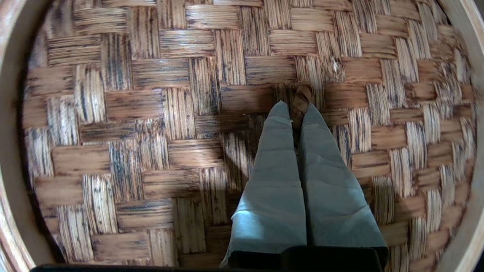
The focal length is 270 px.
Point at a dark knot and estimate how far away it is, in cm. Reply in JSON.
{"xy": [301, 96], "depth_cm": 14.1}
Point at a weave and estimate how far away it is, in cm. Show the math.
Pixel: (169, 95)
Edge pixels: (20, 120), (475, 120)
Apparent span = 475 - 20 = 455 px
True span ≈ 25.1 cm
Depth = focal length · true span / apparent span = 270 · 25.1 / 455 = 14.9 cm
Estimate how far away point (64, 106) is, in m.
0.130
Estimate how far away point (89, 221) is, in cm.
13.0
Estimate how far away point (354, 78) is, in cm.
15.7
